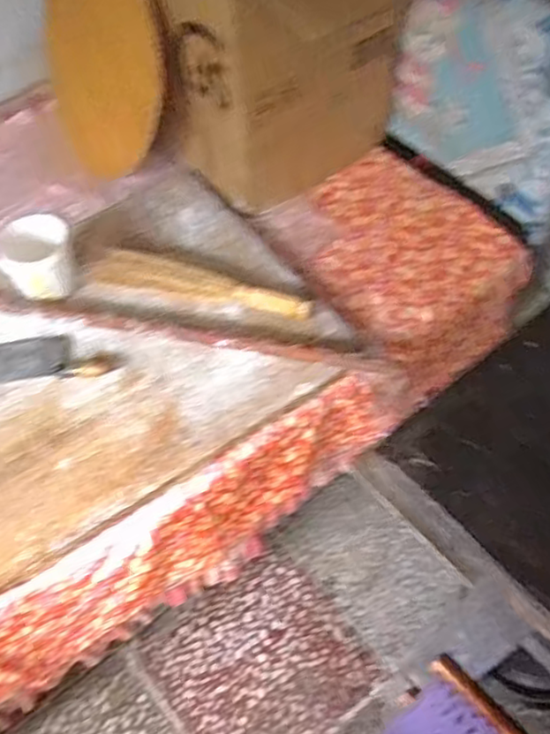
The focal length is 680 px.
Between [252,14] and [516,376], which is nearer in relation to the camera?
[516,376]

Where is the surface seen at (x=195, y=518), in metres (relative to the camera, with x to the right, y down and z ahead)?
(-0.138, 0.263, 1.166)

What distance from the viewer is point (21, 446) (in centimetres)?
115.4

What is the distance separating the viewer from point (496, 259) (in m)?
1.45

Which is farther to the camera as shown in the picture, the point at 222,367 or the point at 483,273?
the point at 483,273

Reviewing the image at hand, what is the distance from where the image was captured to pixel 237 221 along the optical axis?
144.8cm

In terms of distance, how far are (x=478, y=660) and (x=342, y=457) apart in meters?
0.57

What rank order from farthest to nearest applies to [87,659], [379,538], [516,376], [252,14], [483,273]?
1. [379,538]
2. [483,273]
3. [87,659]
4. [252,14]
5. [516,376]

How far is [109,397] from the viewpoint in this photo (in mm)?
1192

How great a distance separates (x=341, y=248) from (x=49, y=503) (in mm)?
775

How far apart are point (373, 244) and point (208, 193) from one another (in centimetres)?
38.0

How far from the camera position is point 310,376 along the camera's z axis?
1.23m

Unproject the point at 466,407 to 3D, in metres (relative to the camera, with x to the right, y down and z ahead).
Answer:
(0.216, 0.047, 0.775)

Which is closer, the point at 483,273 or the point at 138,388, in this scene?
the point at 138,388

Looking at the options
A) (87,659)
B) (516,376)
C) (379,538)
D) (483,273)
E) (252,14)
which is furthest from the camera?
(379,538)

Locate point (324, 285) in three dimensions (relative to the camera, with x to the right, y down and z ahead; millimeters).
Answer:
(101, -166, 1411)

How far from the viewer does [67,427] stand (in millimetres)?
1168

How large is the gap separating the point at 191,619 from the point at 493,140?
3.901 ft

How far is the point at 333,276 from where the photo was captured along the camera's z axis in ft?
4.62

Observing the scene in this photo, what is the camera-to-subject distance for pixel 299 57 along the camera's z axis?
1331 millimetres

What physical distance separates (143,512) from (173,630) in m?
0.47

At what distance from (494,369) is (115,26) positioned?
3.499 ft

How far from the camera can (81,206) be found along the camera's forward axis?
1577 millimetres
